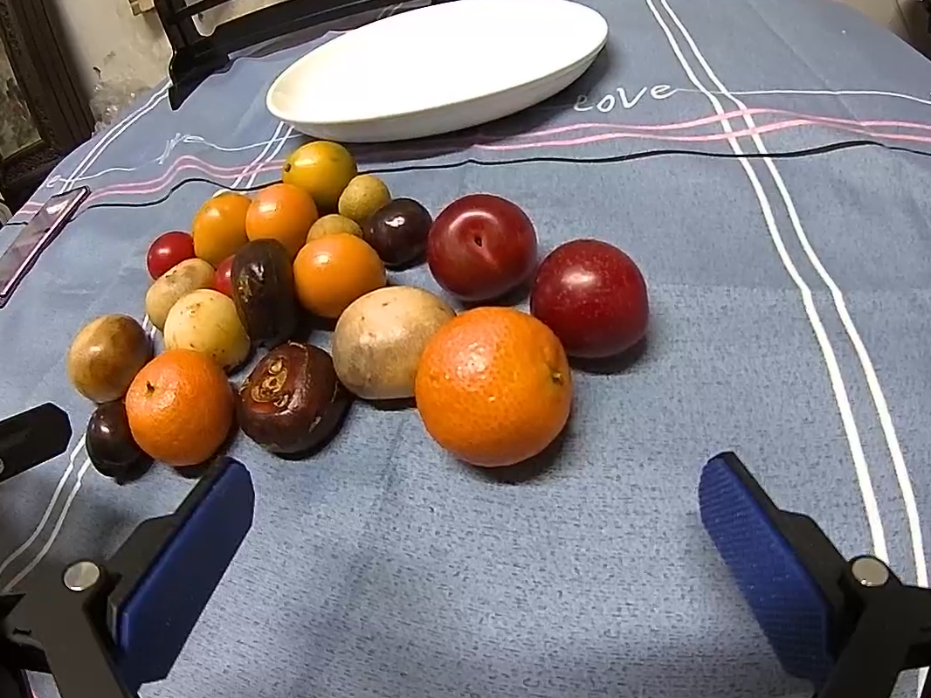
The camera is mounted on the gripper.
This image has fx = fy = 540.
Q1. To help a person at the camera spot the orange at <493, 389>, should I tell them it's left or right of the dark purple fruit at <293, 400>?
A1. right

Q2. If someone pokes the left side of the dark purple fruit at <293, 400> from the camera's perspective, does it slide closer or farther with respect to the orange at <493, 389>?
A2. closer

